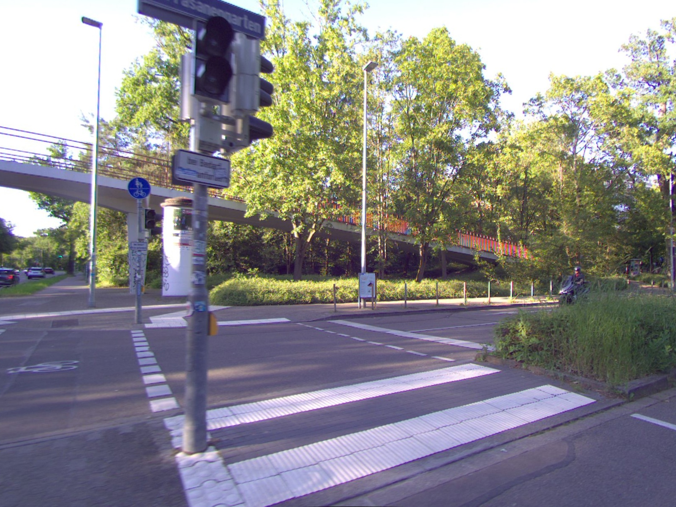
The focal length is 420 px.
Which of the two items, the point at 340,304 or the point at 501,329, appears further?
the point at 340,304

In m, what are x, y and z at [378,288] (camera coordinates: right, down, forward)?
(1.83, 1.51, 18.58)

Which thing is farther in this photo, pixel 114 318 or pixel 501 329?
pixel 114 318

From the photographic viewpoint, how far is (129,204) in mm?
20799

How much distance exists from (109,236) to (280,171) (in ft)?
64.6

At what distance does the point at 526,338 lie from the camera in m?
5.77

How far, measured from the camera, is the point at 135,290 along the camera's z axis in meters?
20.1

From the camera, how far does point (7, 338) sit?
900cm

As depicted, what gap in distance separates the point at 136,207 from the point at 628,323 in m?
21.1

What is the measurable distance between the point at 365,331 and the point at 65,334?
667 centimetres

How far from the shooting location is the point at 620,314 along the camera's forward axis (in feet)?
18.1

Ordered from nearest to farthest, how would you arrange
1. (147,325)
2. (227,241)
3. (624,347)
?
(624,347), (147,325), (227,241)

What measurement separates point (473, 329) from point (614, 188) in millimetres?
23574

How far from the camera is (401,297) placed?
18.3m

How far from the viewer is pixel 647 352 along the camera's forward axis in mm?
5204

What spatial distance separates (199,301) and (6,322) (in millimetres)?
5600

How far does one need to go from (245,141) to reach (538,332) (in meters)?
4.66

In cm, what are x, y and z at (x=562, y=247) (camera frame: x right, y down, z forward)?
(1590, -38, 2887)

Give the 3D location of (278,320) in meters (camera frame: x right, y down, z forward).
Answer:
(-1.68, 1.85, 11.92)

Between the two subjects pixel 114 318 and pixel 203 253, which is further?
pixel 203 253

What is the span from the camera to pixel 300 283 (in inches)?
680

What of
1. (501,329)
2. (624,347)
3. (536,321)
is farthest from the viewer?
(501,329)

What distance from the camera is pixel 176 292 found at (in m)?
17.3
